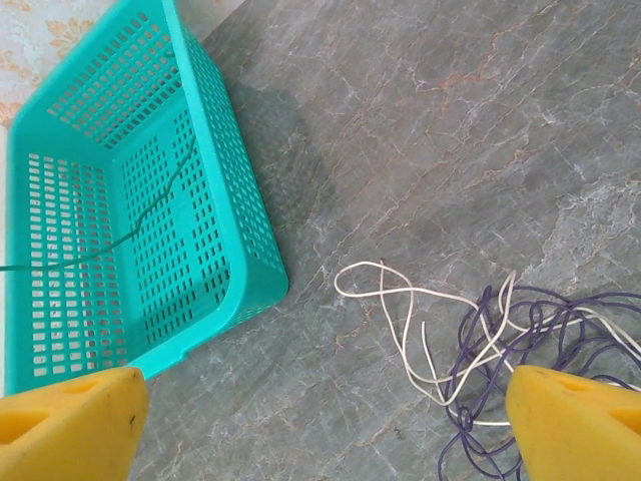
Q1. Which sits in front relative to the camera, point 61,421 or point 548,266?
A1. point 61,421

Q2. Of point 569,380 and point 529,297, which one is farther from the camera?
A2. point 529,297

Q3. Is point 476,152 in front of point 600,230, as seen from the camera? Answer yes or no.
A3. no

